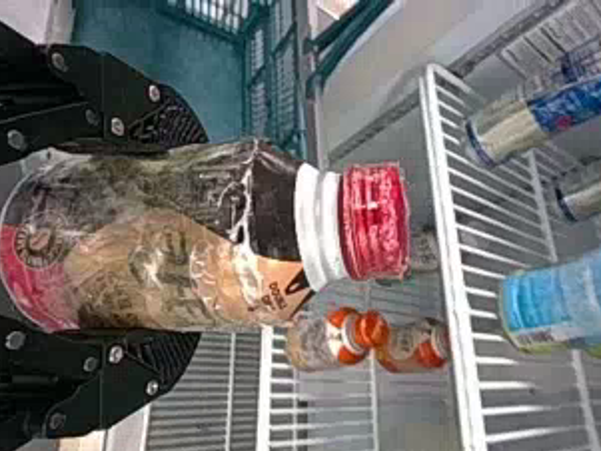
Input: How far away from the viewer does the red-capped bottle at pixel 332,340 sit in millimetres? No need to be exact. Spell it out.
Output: Four hundred sixty-two millimetres.
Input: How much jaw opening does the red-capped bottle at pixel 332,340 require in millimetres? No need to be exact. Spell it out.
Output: Fifty-eight millimetres.
